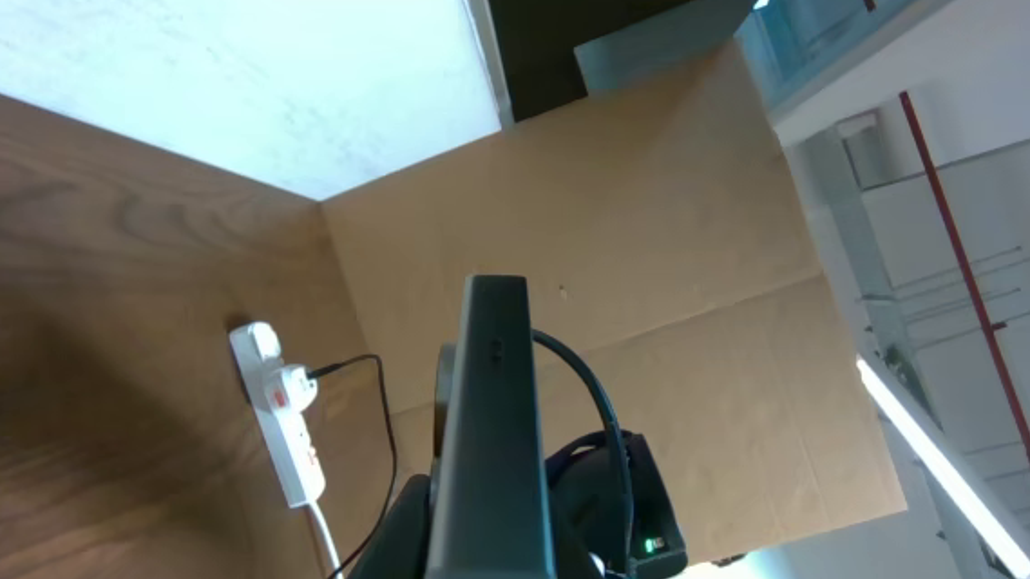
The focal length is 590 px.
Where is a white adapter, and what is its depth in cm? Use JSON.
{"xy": [281, 388], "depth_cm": 61.2}
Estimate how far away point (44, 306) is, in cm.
41.5
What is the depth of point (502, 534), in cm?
6.5
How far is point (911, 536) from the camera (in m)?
3.30
